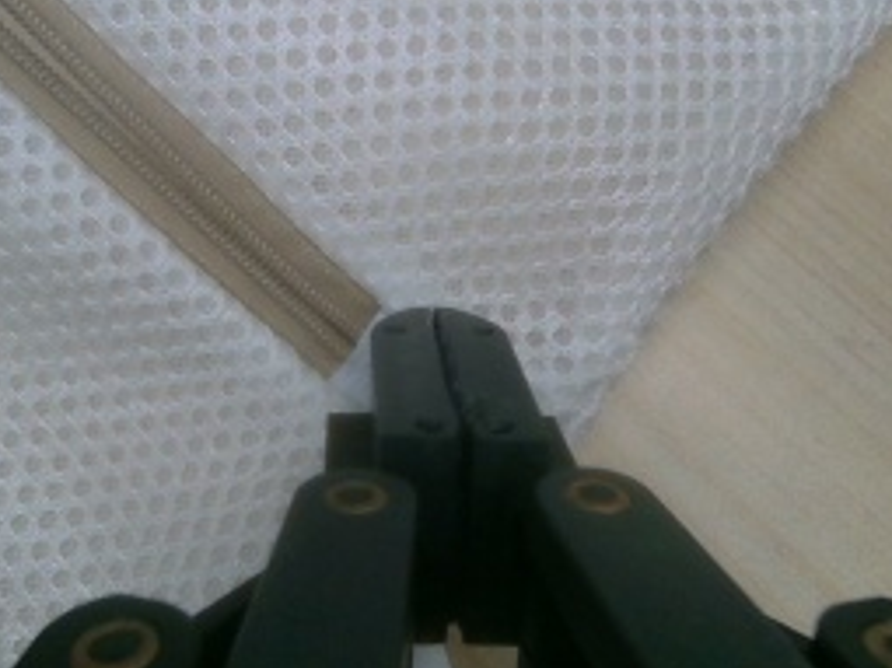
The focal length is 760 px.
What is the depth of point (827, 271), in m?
0.114
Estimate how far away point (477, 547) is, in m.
0.072
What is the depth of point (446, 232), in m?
0.100
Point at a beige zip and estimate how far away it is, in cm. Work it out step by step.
Location: (131, 152)
Endpoints: (75, 149), (143, 78)
Span in the image = √((143 − 75)² + (149 − 78)²) = 98 px
Actual span ≈ 1.3 cm
Depth = focal length × actual span / span in the image = 760 × 1.3 / 98 = 10.1 cm
